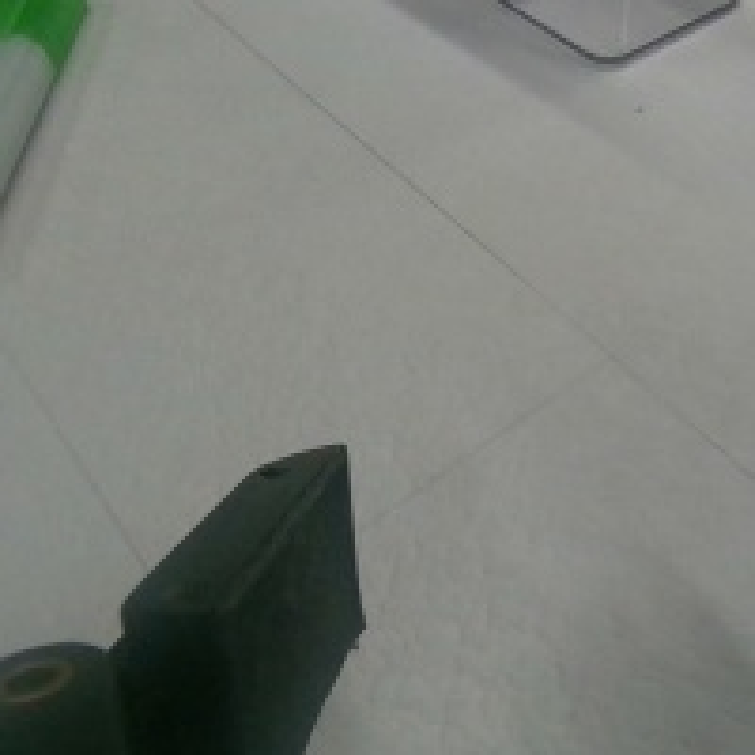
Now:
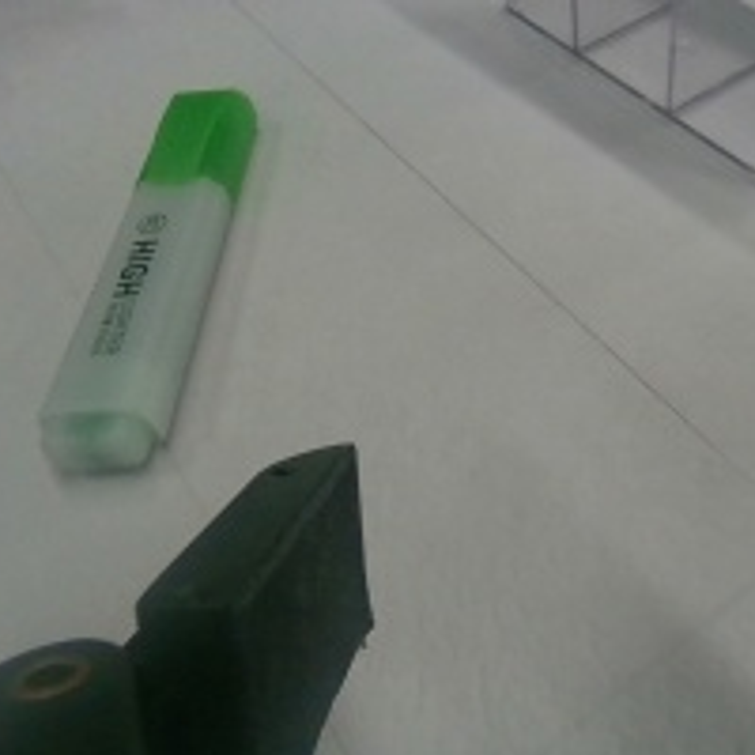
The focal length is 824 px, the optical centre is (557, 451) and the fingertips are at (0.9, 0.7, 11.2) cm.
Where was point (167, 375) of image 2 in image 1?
out of view
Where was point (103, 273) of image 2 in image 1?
out of view
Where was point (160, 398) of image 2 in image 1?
out of view
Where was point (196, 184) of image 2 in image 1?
[11, 41]
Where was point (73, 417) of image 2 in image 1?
out of view
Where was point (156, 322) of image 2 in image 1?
out of view
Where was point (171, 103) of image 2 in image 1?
out of view
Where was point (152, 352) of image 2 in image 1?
out of view
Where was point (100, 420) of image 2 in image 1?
out of view
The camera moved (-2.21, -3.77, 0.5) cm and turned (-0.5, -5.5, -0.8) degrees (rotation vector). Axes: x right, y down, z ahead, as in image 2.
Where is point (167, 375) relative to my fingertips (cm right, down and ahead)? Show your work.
Same point in image 1: out of view, so can't triangulate
Depth by eye ≈ 18.3 cm
Right of the camera = (x - centre x) * depth / focal length = (167 - 557) * 18.3 / 824 = -8.7 cm
Down from the camera = (y - centre y) * depth / focal length = (375 - 451) * 18.3 / 824 = -1.7 cm
From the fingertips = (right, down, depth) - fingertips = (-8.7, -1.7, 18.3) - (0.9, 0.7, 11.2) = (-9.6, -2.4, 7.1) cm
Between the fingers? no
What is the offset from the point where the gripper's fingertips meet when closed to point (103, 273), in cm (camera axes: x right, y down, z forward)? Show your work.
Same point in image 1: out of view, so can't triangulate
Depth by eye ≈ 19.2 cm
Right of the camera = (x - centre x) * depth / focal length = (103 - 557) * 19.2 / 824 = -10.6 cm
Down from the camera = (y - centre y) * depth / focal length = (273 - 451) * 19.2 / 824 = -4.1 cm
From the fingertips = (right, down, depth) - fingertips = (-10.6, -4.1, 19.2) - (0.9, 0.7, 11.2) = (-11.5, -4.8, 8.0) cm
Between the fingers? no
